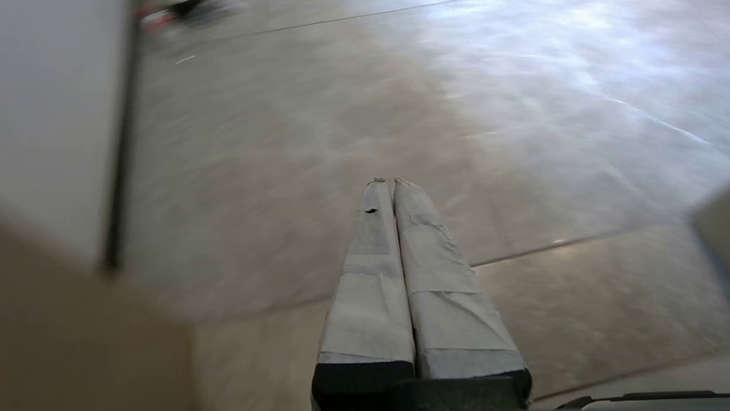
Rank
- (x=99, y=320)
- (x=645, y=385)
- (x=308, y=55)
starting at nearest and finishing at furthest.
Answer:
(x=99, y=320), (x=645, y=385), (x=308, y=55)

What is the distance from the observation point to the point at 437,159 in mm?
908

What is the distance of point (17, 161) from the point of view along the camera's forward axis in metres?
0.592

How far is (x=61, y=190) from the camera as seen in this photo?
67.9cm

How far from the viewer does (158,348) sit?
0.572m

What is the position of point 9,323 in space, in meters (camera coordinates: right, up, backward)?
(-0.306, -0.101, -0.328)

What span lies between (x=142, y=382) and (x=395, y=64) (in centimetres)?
91.9

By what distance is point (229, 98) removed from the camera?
102.5 cm

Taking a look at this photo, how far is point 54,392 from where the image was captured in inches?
14.17

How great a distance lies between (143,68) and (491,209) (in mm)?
1006

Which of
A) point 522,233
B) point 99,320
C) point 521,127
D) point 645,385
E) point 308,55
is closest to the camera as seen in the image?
point 99,320

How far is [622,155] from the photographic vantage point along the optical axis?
901 millimetres

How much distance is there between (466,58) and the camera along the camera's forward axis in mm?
1081

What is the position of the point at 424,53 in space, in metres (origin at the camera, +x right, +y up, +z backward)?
(0.163, 0.419, -1.097)

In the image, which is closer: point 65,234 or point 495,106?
point 65,234

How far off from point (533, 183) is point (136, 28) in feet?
3.878

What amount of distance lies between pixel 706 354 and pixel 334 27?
3.740 ft

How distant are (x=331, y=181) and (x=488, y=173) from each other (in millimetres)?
349

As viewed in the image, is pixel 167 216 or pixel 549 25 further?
pixel 549 25

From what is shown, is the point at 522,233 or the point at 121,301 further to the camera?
the point at 522,233

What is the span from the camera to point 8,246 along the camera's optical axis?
1.129ft

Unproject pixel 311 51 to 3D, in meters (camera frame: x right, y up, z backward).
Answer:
(-0.151, 0.431, -1.113)

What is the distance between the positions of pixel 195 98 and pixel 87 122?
28.8 centimetres
